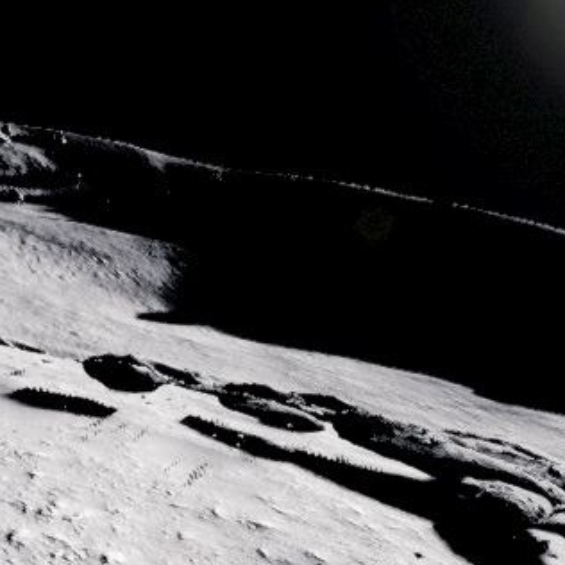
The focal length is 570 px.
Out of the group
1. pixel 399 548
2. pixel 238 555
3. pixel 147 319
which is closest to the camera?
pixel 238 555

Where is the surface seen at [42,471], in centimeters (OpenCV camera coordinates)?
(-124, 99, 291)

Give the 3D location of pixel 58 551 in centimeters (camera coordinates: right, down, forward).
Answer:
(-84, 102, 208)

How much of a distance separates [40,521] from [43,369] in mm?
4339

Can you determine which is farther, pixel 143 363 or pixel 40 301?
pixel 40 301

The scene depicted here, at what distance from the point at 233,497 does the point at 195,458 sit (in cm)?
78

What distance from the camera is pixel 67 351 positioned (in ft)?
117

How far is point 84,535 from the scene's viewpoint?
2.29 m

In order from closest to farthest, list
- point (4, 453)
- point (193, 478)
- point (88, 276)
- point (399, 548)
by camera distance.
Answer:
1. point (4, 453)
2. point (399, 548)
3. point (193, 478)
4. point (88, 276)

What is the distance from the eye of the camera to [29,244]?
238 ft

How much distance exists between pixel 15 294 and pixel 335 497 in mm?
52793

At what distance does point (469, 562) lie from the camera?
342 centimetres

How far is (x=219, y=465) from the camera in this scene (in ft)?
13.4

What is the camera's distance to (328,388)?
4300 cm

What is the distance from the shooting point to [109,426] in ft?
14.3

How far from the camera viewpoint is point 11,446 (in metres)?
3.21

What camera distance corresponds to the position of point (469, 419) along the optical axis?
44040mm

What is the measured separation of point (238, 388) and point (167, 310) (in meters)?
60.3

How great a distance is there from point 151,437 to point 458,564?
2370 mm

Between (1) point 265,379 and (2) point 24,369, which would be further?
(1) point 265,379

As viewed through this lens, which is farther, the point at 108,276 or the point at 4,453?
the point at 108,276

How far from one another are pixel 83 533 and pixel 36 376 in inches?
150

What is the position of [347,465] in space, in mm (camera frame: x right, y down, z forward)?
(640, 1828, 5518)
